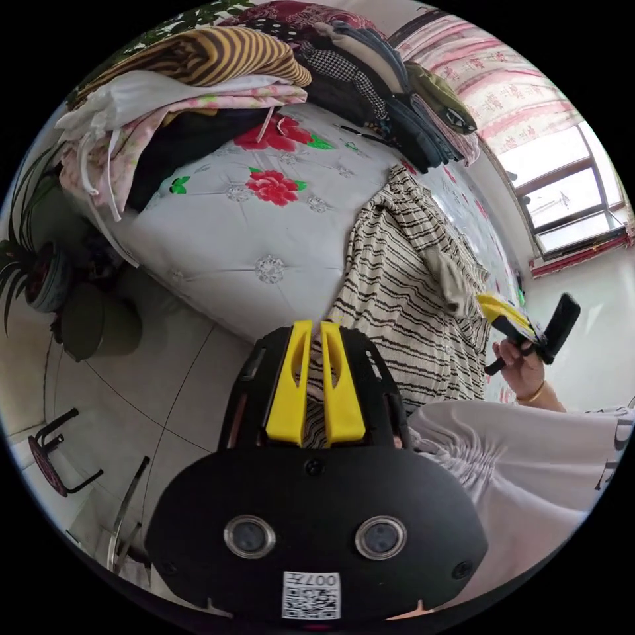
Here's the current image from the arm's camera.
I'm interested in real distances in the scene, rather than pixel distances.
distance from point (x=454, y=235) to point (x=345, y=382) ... 27 inches
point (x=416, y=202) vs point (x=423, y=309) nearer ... point (x=423, y=309)
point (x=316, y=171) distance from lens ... 11 inches
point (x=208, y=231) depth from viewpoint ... 7 inches
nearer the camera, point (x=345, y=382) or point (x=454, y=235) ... point (x=345, y=382)
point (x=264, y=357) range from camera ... 4 inches
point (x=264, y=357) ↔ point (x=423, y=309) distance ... 13 inches
